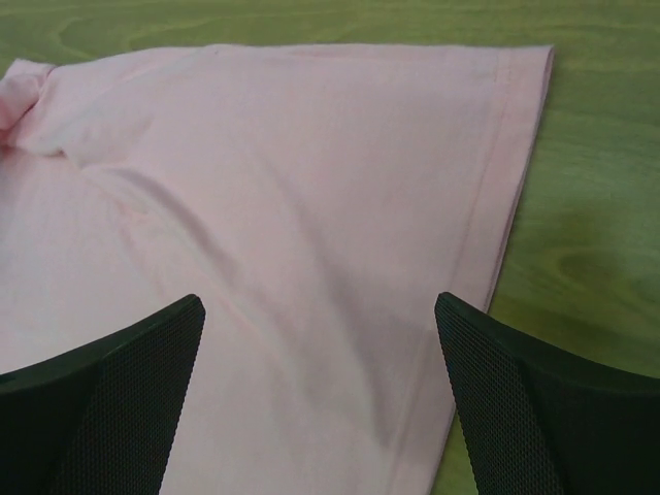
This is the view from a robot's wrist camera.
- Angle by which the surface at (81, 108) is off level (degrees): 4°
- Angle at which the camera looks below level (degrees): 60°
